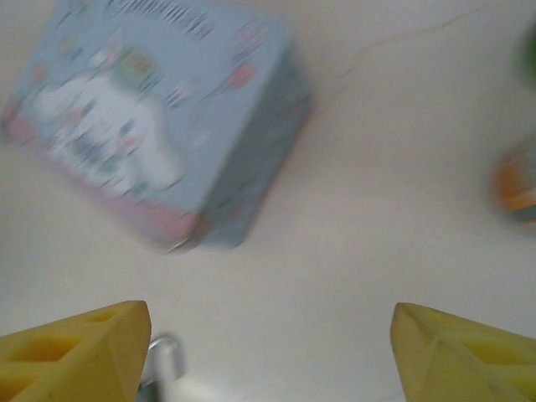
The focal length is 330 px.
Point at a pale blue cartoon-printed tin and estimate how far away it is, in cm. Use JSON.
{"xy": [170, 105], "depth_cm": 17.4}
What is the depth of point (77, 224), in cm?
28.3
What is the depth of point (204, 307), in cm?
23.1
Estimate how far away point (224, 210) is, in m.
0.179
